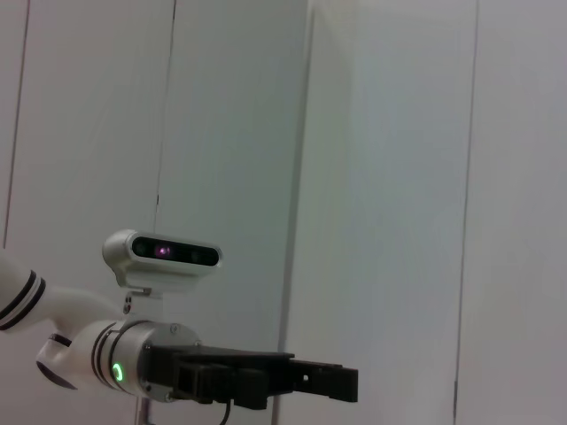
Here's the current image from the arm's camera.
[request] Let me check the distance from point 112,36 to point 480,176. Answer in cm.
[reply] 89.6 cm
[request] depth of point 480,176
Answer in cm.
[reply] 65.1 cm
[request] Say which is more distant from the camera: point 513,201 or point 242,88.
[reply] point 242,88
[request] Give the depth of point 431,103 relative to the camera. Answer in cm.
[reply] 75.9 cm
[request] does point 112,36 sit further than 70 cm away from the lens
True or false?
[reply] true
[request] Estimate how far from the lens point 221,245 is. Answer in cm.
[reply] 127.4 cm
[request] Compute the depth of point 519,334 in camera coordinates. Answer in cm.
[reply] 57.8 cm
